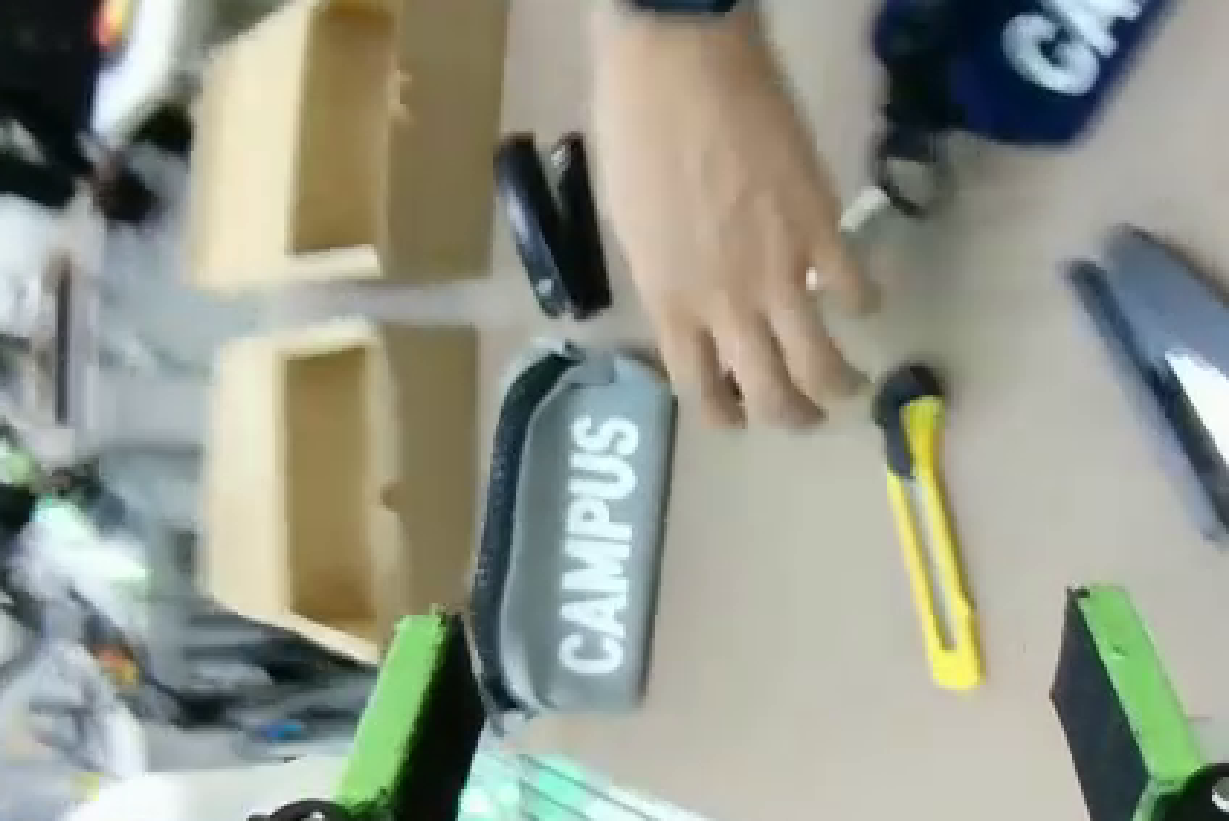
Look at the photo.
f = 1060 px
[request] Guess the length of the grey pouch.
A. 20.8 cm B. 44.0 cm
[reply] A. 20.8 cm
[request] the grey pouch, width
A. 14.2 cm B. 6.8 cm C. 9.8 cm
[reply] C. 9.8 cm
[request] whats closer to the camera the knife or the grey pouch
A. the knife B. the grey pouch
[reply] A. the knife
